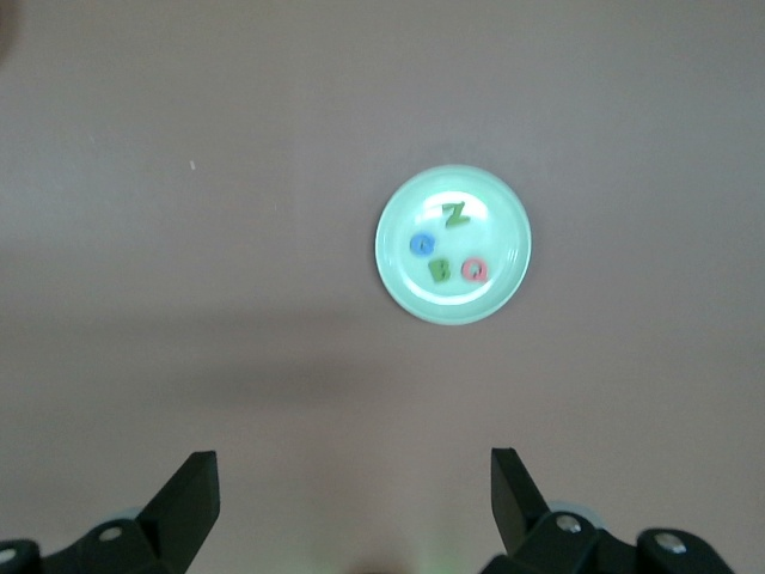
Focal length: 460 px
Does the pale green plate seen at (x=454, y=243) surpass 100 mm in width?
yep
